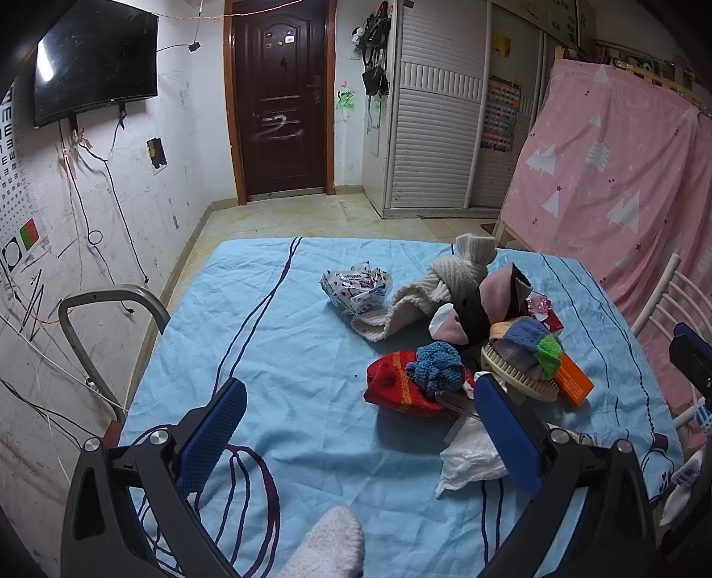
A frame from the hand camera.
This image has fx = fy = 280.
I'd like to know the distance between the surface at (x=207, y=414) and the spot at (x=285, y=356). Answer in m. Answer in JSON.
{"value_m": 0.14}
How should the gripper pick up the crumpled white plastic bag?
Pinch a raised fold gently.
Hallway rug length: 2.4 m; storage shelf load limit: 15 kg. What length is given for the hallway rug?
The hallway rug is given as 2.4 m long.
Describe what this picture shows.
A two-jawed gripper with blue pads faces a surface covered in light blue cloth, holding a pile of socks, other fabric items, a brush and a plastic bag, in a room with a dark red door and a pink curtain.
need distance the surface at (x=164, y=183) to the surface at (x=534, y=195)
Answer in m. Answer in JSON.
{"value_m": 2.25}
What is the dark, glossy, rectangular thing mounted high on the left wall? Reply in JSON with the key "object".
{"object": "television"}
